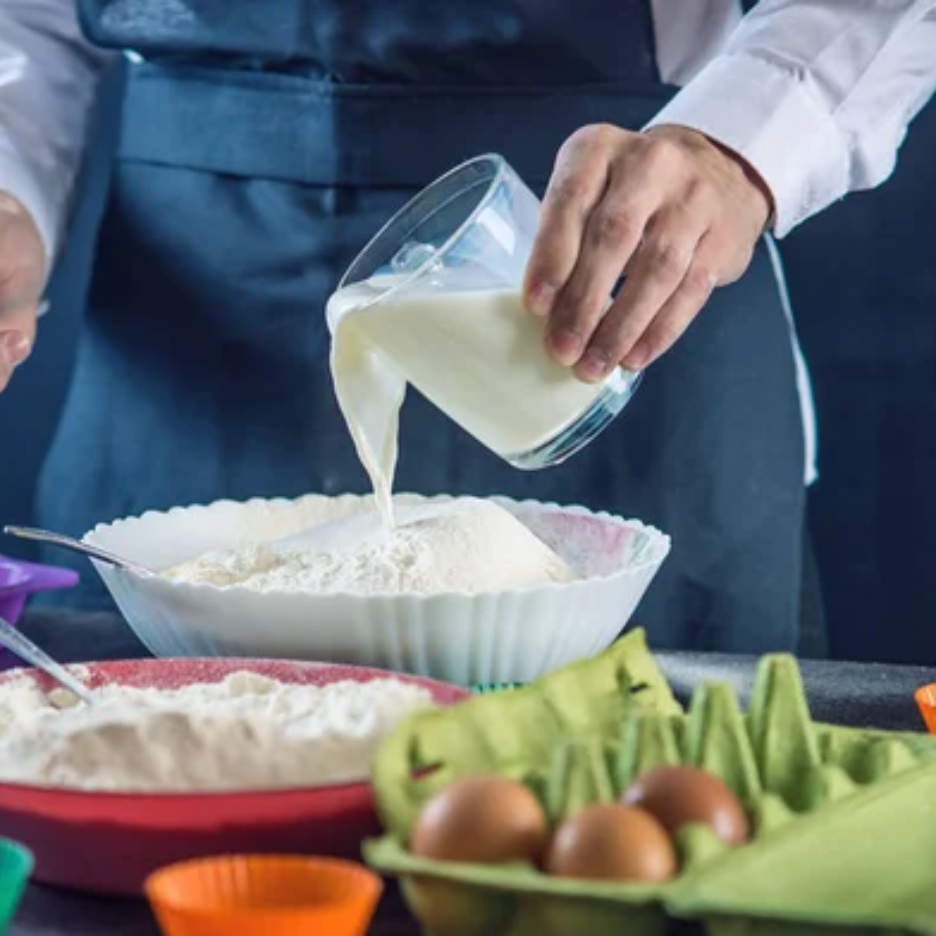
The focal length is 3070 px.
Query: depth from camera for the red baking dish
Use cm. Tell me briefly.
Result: Somewhere near 99 cm.
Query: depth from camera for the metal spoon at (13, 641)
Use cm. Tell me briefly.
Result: Somewhere near 117 cm.
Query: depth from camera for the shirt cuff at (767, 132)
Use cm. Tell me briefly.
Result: Somewhere near 139 cm.
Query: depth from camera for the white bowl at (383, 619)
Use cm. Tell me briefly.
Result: Somewhere near 120 cm.
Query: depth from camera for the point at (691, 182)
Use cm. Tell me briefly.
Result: Somewhere near 132 cm.
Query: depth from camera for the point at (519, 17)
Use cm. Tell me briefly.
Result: Somewhere near 151 cm.
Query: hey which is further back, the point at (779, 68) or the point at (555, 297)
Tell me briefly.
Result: The point at (779, 68).
